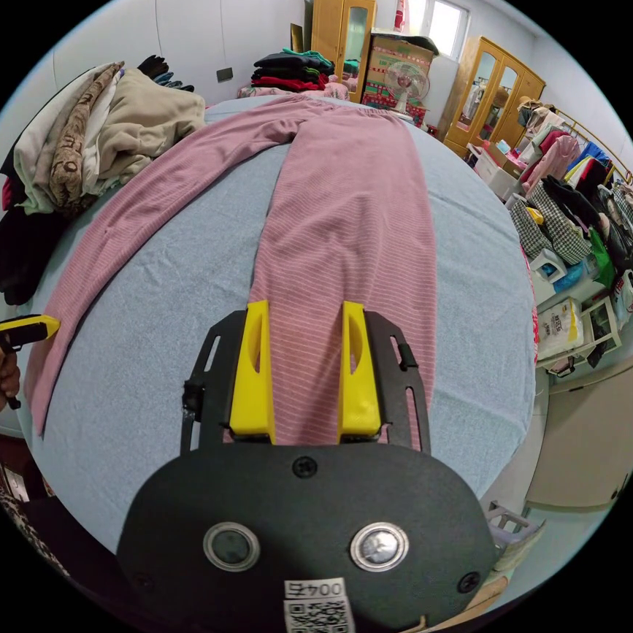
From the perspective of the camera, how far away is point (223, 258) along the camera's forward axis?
0.21 metres

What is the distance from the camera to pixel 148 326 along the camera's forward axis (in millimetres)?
176

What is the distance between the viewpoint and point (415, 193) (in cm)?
27.2

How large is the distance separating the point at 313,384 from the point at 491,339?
22.0 cm

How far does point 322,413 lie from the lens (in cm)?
15.5

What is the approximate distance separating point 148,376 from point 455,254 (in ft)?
1.31

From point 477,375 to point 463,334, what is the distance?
0.160 feet

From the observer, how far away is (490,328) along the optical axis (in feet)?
0.65

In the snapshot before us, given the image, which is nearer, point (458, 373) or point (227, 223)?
point (458, 373)

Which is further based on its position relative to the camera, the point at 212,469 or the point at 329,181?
the point at 329,181

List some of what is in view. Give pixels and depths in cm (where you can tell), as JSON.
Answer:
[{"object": "pants", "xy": [352, 205], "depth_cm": 23.3}, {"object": "blue bed", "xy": [177, 336], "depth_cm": 17.5}, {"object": "clothes rack", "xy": [597, 171]}]

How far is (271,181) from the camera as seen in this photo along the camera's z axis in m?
0.27

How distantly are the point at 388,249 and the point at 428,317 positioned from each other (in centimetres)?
9.0

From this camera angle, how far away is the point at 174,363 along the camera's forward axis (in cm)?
16.5

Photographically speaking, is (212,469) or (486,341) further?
(486,341)

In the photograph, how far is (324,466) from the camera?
4.6 cm

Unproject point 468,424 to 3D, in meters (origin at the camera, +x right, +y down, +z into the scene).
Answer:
(0.156, 0.110, 0.158)

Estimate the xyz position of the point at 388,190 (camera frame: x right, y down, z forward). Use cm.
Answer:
(11.2, -19.0, 26.6)
